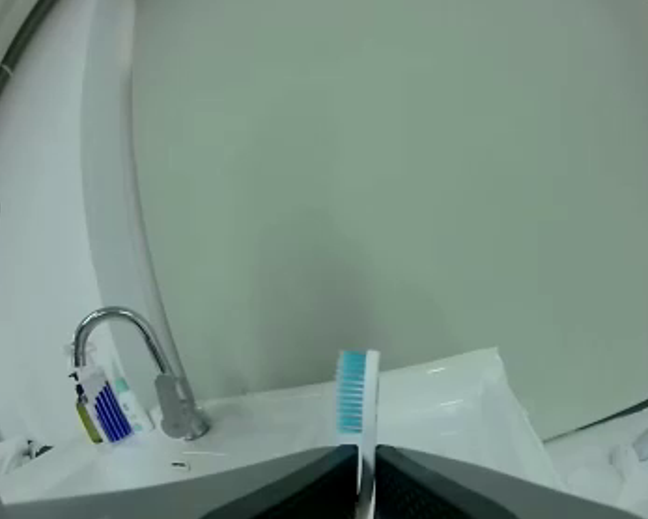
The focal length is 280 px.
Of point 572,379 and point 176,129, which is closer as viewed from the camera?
point 572,379

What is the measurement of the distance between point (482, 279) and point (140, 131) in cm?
101.9

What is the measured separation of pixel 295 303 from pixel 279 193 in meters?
0.250

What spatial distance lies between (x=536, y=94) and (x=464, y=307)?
0.498 metres

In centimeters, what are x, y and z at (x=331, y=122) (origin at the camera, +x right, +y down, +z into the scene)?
(1.0, -30.3, 61.6)

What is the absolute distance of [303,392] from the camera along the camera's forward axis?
43.5 centimetres

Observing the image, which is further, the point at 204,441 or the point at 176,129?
the point at 176,129

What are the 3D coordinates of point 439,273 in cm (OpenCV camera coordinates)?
(23.7, 2.4, 55.1)

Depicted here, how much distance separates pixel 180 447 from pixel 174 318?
0.388 meters

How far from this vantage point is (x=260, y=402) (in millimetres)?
449

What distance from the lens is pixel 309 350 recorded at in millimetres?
629

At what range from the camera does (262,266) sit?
66.0 centimetres

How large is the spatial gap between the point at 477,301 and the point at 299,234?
409 mm

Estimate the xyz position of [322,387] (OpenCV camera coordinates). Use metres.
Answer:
(-0.007, 0.208, 0.432)

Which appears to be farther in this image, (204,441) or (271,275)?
(271,275)

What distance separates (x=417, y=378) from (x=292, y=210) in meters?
0.438

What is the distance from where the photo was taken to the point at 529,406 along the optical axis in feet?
1.594

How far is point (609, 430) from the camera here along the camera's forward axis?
15.13 inches

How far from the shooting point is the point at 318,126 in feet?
2.048

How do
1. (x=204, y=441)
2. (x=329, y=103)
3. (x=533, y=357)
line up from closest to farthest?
(x=204, y=441)
(x=533, y=357)
(x=329, y=103)

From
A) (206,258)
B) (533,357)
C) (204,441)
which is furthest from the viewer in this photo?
(206,258)

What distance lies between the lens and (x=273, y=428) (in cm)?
41.6

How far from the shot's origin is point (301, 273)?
63.3 cm
